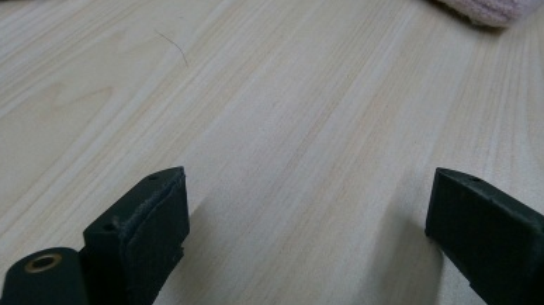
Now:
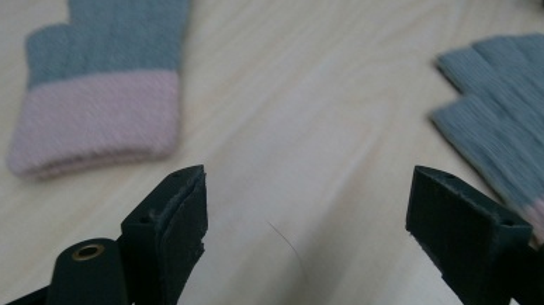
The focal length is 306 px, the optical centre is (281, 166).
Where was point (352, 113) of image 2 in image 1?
out of view
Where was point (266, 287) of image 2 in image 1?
[149, 76]
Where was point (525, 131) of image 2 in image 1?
out of view
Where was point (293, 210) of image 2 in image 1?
[181, 23]
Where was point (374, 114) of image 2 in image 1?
out of view
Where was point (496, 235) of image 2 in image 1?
on the gripper
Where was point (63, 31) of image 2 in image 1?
out of view
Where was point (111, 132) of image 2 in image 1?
out of view
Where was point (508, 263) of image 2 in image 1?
on the gripper
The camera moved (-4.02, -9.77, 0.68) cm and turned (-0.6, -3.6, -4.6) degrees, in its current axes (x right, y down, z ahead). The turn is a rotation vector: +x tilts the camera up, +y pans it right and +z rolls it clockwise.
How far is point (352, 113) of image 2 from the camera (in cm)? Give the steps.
Same point in image 1: out of view, so can't triangulate
Depth ≈ 17.4 cm
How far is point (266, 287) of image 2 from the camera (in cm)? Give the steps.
Same point in image 1: (149, 76)
Lens distortion: small
With the camera's turn undone = (149, 76) rotated by (0.6, 3.6, 4.6) degrees = (178, 65)
Parallax in y = 65 - 287 = -222 px
Pixels from centre = 65 - 166 = -101 px
Depth = (focal length * move down - pixels from centre * move ahead) / parallax = (306 * (-9.77) - (-101) * 0.68) / (-222) = (-2989.62 - (-68.68)) / (-222) = -2920.94 / (-222) = 13.2 cm
